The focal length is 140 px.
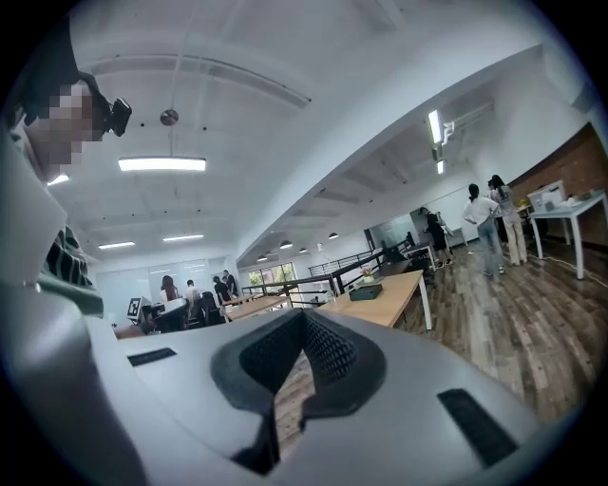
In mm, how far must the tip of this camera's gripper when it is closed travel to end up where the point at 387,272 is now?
2341

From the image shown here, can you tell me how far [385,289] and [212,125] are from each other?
3.35 meters

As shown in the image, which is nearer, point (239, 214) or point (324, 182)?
point (324, 182)

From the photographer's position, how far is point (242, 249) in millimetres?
4615

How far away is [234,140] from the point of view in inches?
87.08

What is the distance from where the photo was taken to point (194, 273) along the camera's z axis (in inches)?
172.21

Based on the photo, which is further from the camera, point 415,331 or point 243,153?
point 243,153

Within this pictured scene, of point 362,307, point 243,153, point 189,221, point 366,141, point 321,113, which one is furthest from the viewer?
point 189,221

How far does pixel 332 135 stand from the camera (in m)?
1.48

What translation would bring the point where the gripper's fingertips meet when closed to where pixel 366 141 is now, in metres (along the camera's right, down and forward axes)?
(0.608, -1.018, 1.069)

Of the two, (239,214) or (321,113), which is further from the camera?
(239,214)

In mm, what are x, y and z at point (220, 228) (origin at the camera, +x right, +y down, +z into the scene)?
(-3394, -498, 5329)

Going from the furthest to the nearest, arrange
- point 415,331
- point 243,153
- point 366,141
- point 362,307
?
point 243,153 > point 415,331 > point 366,141 > point 362,307

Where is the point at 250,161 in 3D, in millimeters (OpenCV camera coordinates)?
(-1221, -1776, 2882)

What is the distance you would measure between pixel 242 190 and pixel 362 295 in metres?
4.00

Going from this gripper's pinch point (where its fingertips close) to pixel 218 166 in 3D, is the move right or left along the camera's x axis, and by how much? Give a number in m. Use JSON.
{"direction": "left", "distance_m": 1.882}

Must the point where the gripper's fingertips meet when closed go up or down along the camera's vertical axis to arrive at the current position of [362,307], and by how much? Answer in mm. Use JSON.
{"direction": "down", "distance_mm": 473}

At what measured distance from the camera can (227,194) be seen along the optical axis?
3.76 m

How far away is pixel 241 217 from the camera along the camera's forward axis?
4437mm

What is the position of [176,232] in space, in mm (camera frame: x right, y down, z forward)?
(-4924, -325, 4419)

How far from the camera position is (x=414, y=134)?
101.32 inches

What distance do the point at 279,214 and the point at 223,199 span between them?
262.7 centimetres

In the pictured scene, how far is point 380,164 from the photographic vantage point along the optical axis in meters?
3.96

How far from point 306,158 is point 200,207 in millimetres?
3860

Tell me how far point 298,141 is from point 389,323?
241.2 centimetres

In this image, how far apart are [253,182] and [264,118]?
5.489 ft

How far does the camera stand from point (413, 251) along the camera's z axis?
333.4cm
